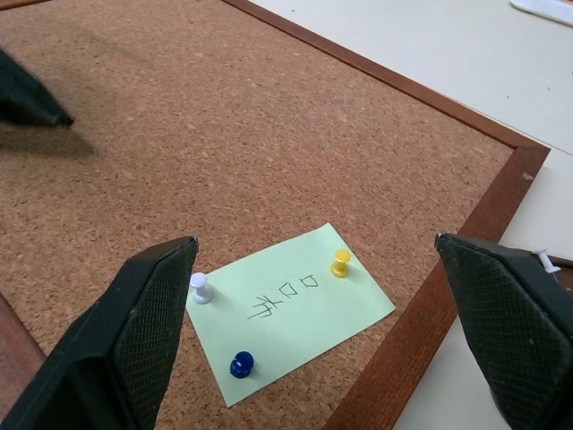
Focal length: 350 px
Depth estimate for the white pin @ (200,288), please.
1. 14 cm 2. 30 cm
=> 1
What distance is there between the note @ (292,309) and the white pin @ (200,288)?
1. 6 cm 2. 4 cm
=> 2
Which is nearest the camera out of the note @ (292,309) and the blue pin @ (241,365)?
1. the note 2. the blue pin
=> 2
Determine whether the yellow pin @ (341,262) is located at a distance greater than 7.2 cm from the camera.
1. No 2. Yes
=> 2
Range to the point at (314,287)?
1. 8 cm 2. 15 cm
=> 2
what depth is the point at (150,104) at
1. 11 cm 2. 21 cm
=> 2
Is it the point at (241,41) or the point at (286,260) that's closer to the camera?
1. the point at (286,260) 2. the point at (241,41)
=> 1
